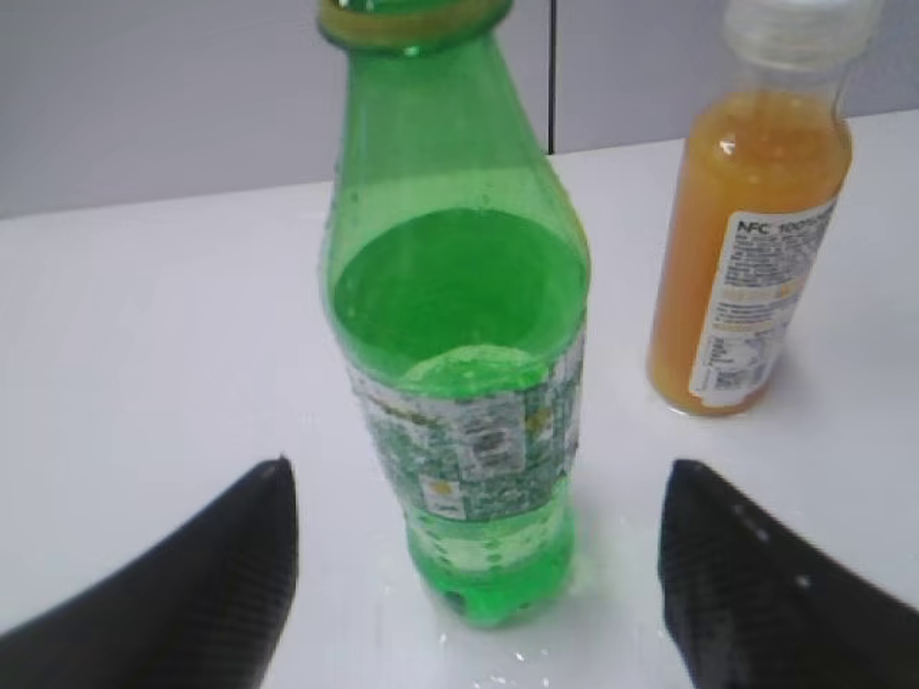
the tall capless green plastic bottle at pixel (455, 346) relative to gripper ... 0.2 in to the left; 0.6 in up; 1.4 in forward
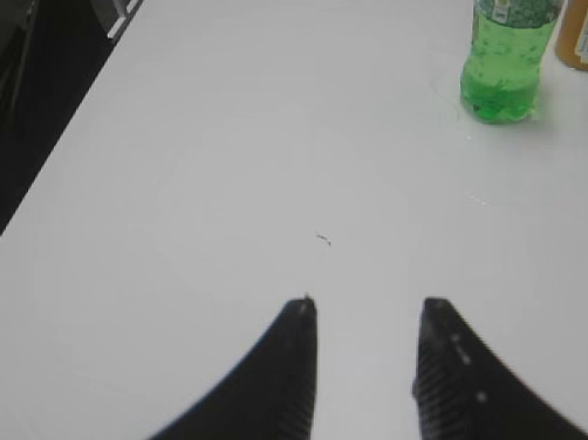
the green bottle at pixel (511, 25) relative to gripper ... 3.9 in to the right; 1.6 in up; 11.9 in forward
